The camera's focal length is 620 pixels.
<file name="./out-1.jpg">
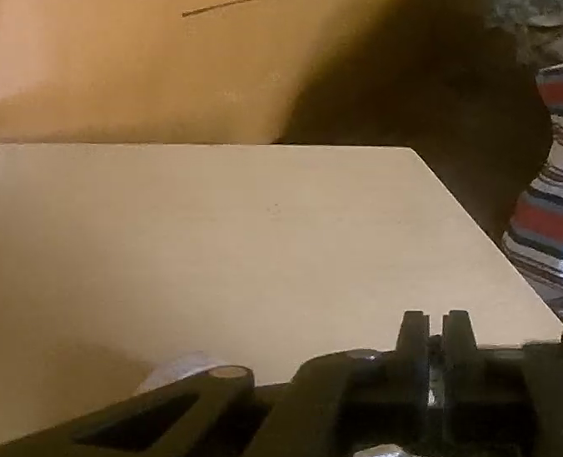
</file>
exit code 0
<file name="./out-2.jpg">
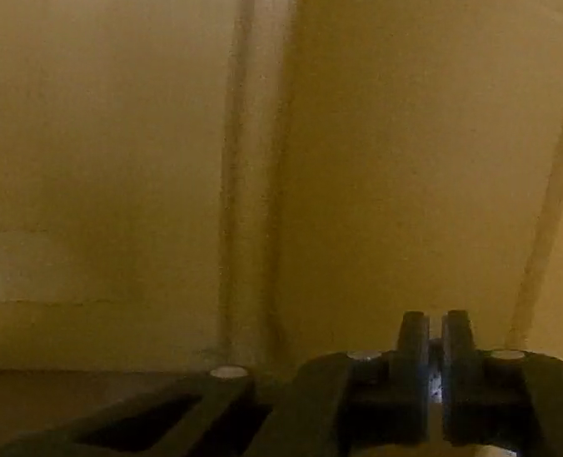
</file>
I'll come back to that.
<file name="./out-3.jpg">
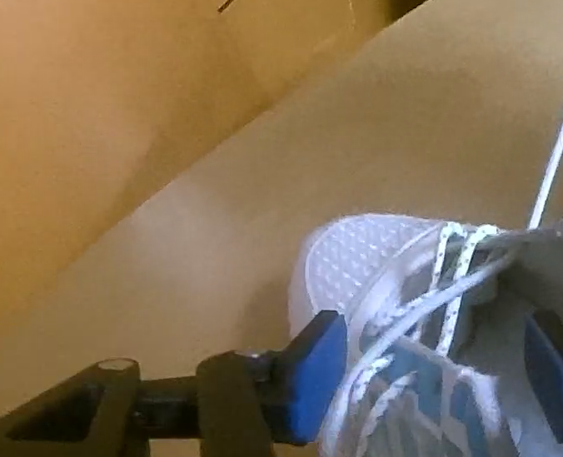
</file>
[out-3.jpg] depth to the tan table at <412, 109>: 42.5 cm
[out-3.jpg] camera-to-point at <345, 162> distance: 42.1 cm
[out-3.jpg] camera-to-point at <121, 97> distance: 52.7 cm
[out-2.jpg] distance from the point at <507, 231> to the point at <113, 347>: 64.9 cm
